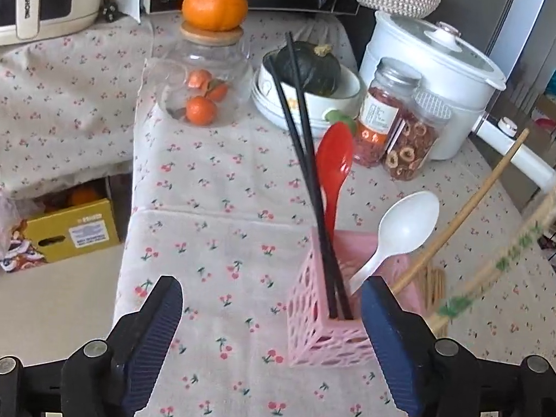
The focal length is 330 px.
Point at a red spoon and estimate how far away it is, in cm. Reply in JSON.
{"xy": [335, 151], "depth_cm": 21.4}
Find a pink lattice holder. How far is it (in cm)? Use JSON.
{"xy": [320, 340], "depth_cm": 20.8}
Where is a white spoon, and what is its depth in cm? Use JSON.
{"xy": [408, 222], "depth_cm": 22.1}
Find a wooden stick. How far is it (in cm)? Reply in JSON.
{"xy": [438, 242], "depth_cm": 20.1}
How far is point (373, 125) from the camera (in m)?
0.416
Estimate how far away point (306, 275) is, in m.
0.244
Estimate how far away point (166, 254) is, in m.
0.299
